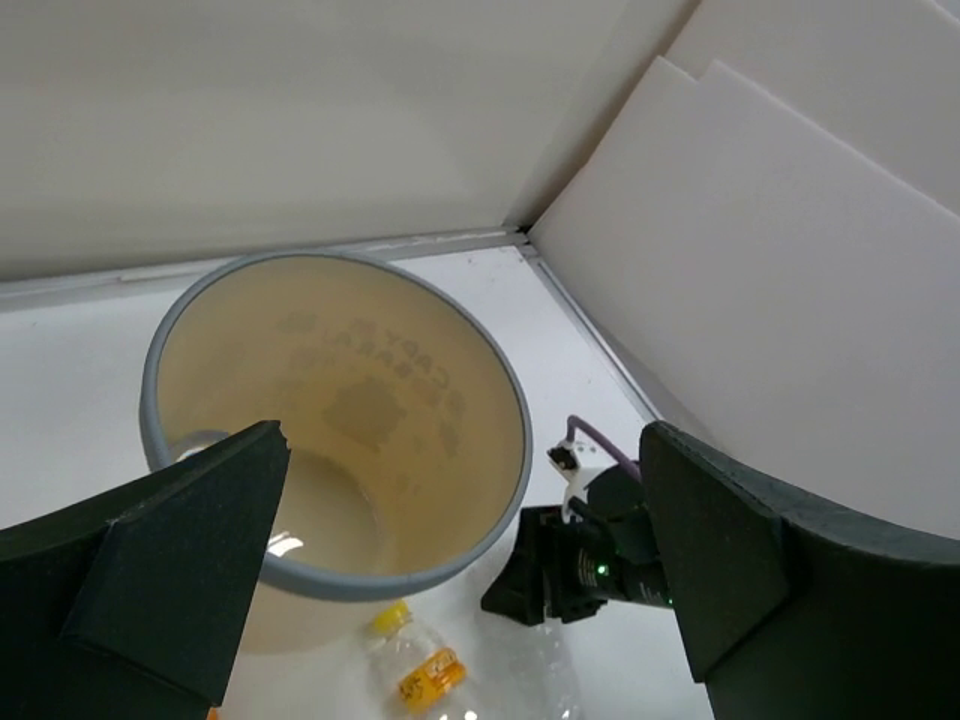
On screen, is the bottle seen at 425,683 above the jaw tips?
no
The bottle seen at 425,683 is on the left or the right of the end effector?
left
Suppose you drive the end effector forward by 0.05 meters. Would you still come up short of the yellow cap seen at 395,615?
yes
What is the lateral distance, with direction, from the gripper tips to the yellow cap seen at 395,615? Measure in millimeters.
left: 72 millimeters
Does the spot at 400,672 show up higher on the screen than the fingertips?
no
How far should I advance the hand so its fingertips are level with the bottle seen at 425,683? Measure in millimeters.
about 18 millimeters
